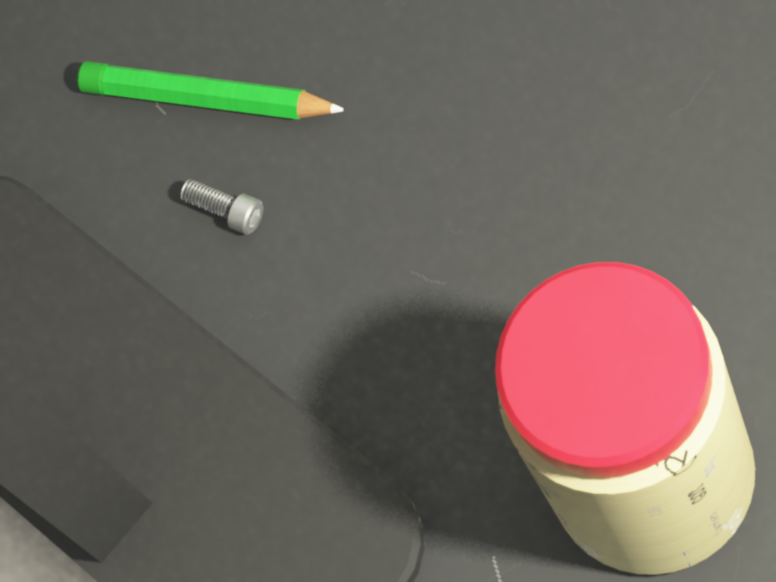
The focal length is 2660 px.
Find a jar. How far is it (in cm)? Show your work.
Location: (626, 417)
Edge pixels: (520, 454), (731, 384)
Apparent size = √((731 - 520)² + (454 - 384)²) = 222 px
Physical size ≈ 6.2 cm
Distance = focal length × physical size / apparent size = 2660 × 6.2 / 222 = 74.3 cm
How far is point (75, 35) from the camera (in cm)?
93.3
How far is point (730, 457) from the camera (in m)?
0.766
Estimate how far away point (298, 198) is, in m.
0.893
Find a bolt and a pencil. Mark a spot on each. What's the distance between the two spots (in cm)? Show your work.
Bolt: at (225, 205), depth ≈ 88.7 cm
Pencil: at (201, 92), depth ≈ 90.3 cm
Gap across the image ≈ 4.0 cm
Depth gap = 90.3 - 88.7 = 1.6 cm
Straight-line distance = √(gap across the image² + depth gap²) = √(4.0² + 1.6²) = 4.3 cm
